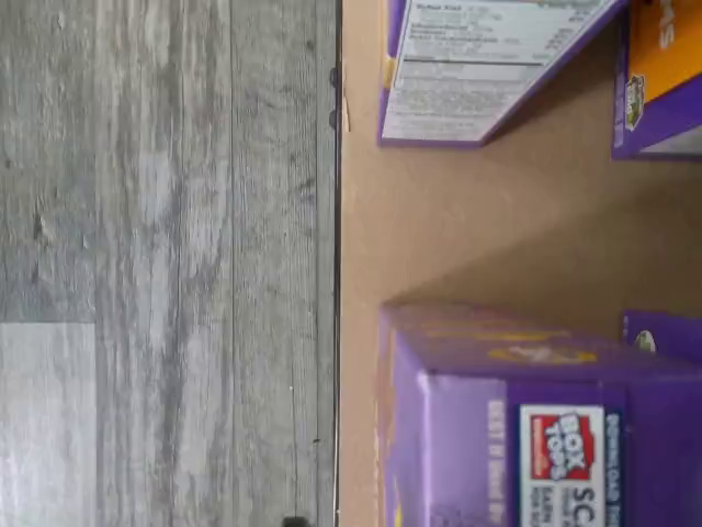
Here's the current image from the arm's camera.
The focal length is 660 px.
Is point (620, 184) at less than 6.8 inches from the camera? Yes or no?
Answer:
no
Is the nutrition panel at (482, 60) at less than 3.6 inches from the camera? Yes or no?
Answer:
no
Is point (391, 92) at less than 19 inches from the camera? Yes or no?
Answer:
yes
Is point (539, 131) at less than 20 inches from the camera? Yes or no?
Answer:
yes
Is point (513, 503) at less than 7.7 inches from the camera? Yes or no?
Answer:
yes
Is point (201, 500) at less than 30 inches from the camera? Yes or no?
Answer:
yes
